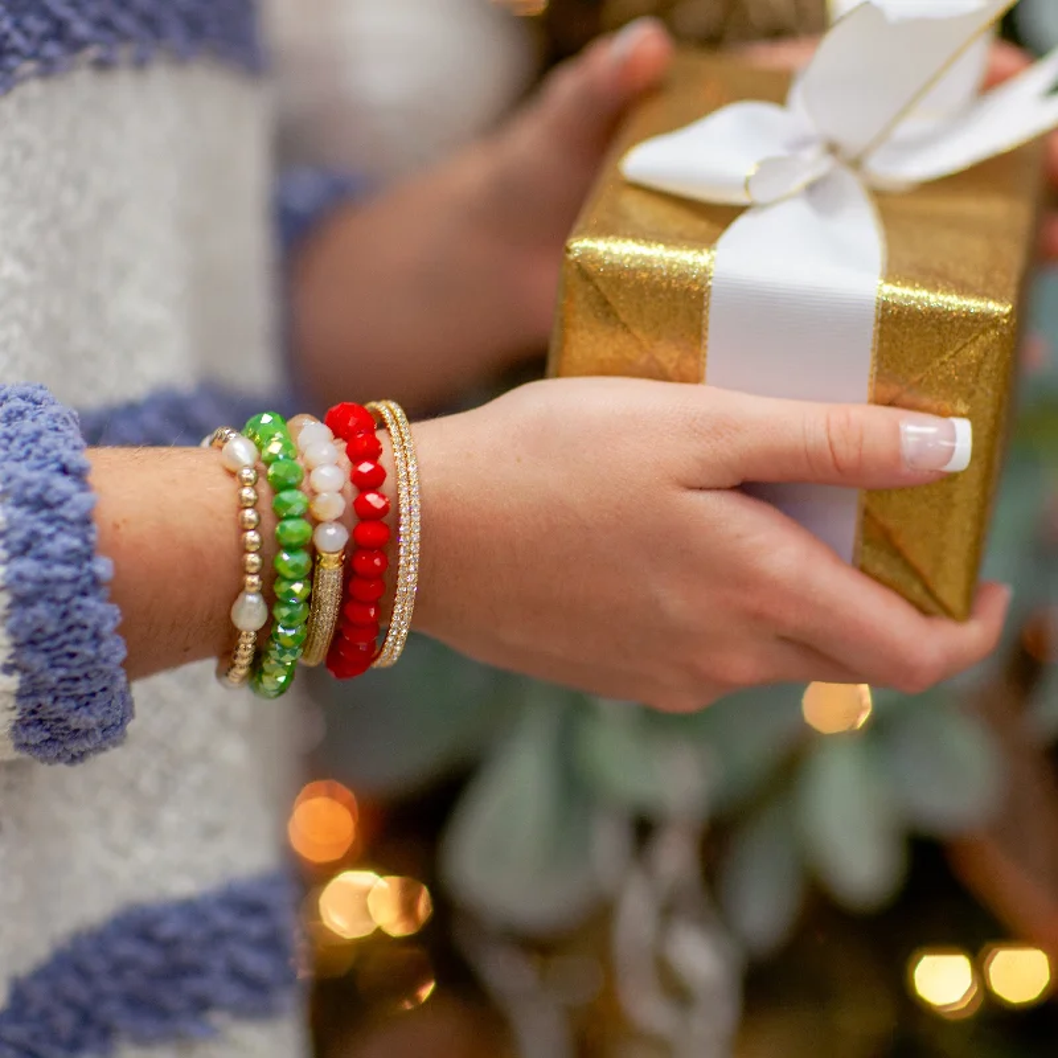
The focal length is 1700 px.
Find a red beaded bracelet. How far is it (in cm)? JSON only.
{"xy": [366, 546], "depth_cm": 39.4}
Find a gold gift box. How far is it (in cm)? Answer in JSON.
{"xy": [917, 315], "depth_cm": 39.9}
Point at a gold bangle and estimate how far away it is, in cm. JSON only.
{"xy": [402, 533], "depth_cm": 39.7}
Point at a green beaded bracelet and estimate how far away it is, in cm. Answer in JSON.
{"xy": [287, 557], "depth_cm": 38.4}
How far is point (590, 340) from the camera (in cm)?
41.6
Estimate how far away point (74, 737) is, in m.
0.374
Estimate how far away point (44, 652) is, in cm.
35.7
